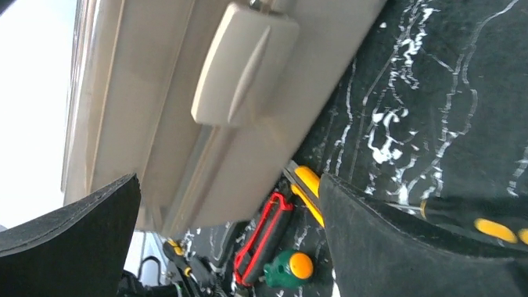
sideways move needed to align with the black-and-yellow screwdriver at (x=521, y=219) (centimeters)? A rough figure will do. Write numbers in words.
Right: fourteen centimetres.
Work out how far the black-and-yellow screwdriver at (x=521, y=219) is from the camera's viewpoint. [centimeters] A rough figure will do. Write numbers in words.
Sixteen centimetres.
